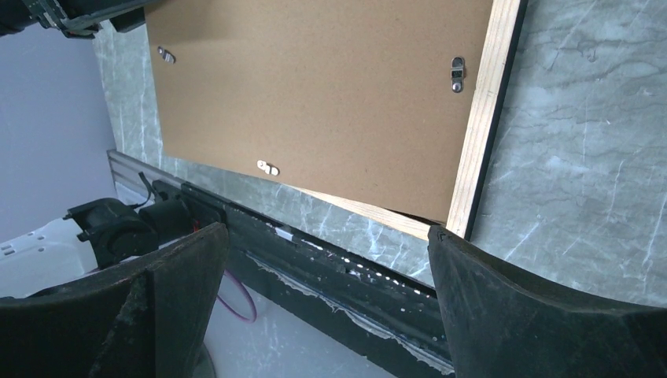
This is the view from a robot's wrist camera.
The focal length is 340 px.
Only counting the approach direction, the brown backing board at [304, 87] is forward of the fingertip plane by 161 mm.
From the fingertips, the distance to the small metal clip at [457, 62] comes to 154 mm.
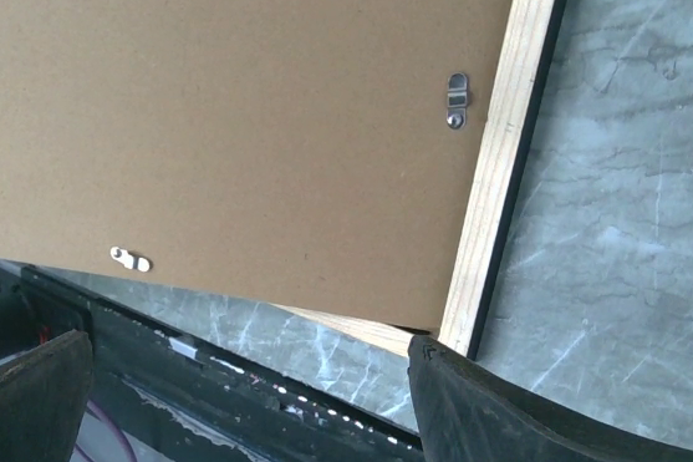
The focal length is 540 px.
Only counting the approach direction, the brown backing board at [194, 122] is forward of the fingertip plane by 148 mm.
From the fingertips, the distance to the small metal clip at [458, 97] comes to 154 mm.
